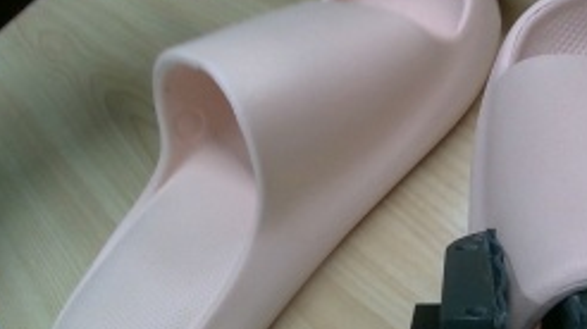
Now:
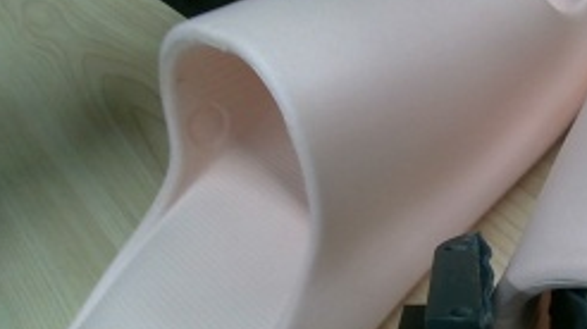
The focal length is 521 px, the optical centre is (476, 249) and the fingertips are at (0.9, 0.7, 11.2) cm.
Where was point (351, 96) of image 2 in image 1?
[282, 97]
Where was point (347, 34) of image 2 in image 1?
[281, 58]
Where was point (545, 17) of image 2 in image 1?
[429, 42]
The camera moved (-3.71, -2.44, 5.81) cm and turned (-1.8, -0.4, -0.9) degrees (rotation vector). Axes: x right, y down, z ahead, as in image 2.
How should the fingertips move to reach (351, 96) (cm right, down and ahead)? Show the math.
Same point in image 1: (282, 97)
Lens distortion: small
Without the rotation = (282, 97) rotated by (1.8, 0.4, 0.9) degrees = (287, 76)
Disparity in x = 287 − 351 = -64 px
Pixels from centre = 287 − 476 = -189 px
Depth = (focal length × move right − pixels from centre × move ahead) / disparity = (521 × (-3.71) − (-189) × 5.81) / (-64) = (-1932.91 − (-1098.09)) / (-64) = -834.82 / (-64) = 13.0 cm
Right of the camera = (x − centre x) × depth / focal length = (351 − 476) × 13.0 / 521 = -3.1 cm
Down from the camera = (y − centre y) × depth / focal length = (96 − 249) × 13.0 / 521 = -3.8 cm
From the fingertips = (right, down, depth) − fingertips = (-3.1, -3.8, 13.0) − (0.9, 0.7, 11.2) = (-4.0, -4.5, 1.8) cm
Is that point where the fingertips would close? no
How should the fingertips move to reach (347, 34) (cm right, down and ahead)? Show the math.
Same point in image 1: (281, 58)
Lens distortion: small
Without the rotation = (281, 58) rotated by (1.8, 0.4, 0.9) degrees = (286, 37)
Disparity in x = 286 − 347 = -61 px
Pixels from centre = 286 − 476 = -190 px
Depth = (focal length × move right − pixels from centre × move ahead) / disparity = (521 × (-3.71) − (-190) × 5.81) / (-61) = (-1932.91 − (-1103.9)) / (-61) = -829.01 / (-61) = 13.6 cm
Right of the camera = (x − centre x) × depth / focal length = (347 − 476) × 13.6 / 521 = -3.4 cm
Down from the camera = (y − centre y) × depth / focal length = (34 − 249) × 13.6 / 521 = -5.6 cm
From the fingertips = (right, down, depth) − fingertips = (-3.4, -5.6, 13.6) − (0.9, 0.7, 11.2) = (-4.3, -6.3, 2.4) cm
Is that point where the fingertips would close? no
